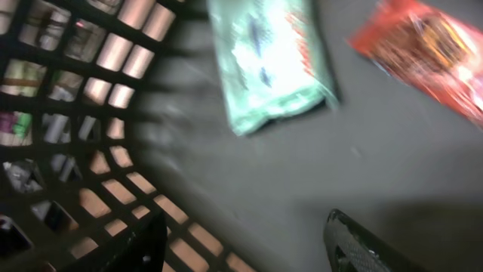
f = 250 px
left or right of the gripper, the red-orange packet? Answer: right
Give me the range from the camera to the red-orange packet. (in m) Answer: 0.153
